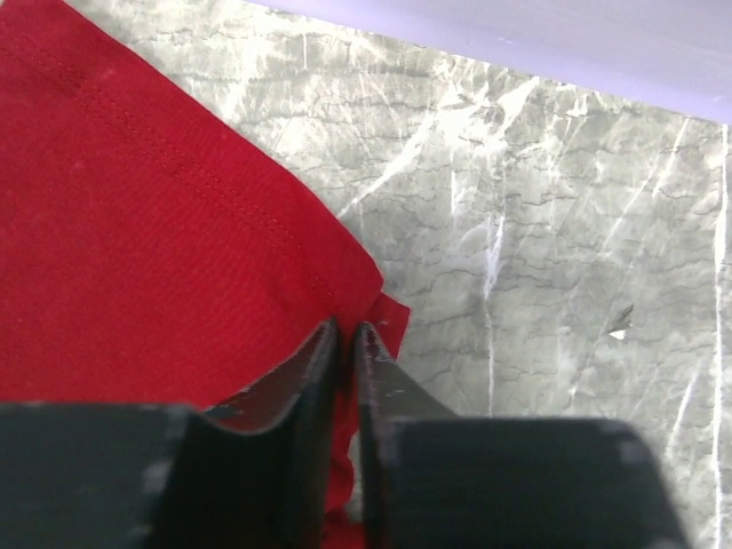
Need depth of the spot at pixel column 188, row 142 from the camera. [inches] The camera is 6.1 inches from the spot at pixel column 188, row 142.
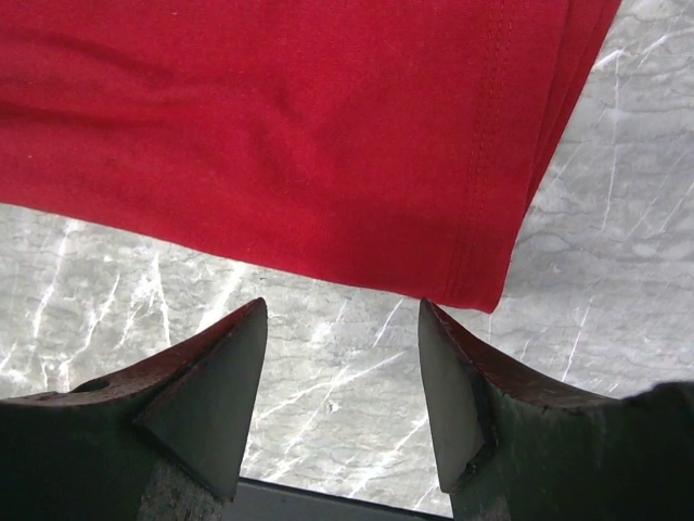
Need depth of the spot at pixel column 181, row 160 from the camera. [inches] The camera is 7.0 inches from the spot at pixel column 181, row 160.
